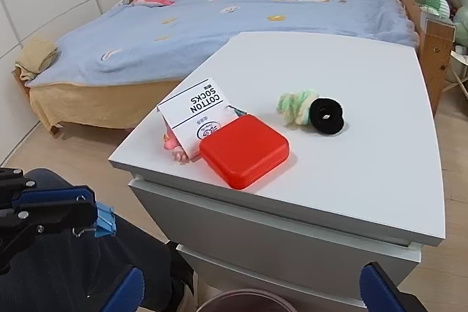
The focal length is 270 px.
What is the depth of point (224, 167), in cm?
21.6
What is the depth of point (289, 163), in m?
0.234
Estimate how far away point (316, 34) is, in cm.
42.6
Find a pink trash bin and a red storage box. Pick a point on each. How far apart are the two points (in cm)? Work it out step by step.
Pink trash bin: at (228, 310), depth: about 48.9 cm
Red storage box: at (243, 149), depth: about 22.4 cm
Offset in the image plane: about 26.9 cm
Depth offset = 48.9 - 22.4 = 26.5 cm
Total distance = sqrt(offset in the image plane^2 + depth offset^2) = sqrt(26.9^2 + 26.5^2) = 37.8 cm
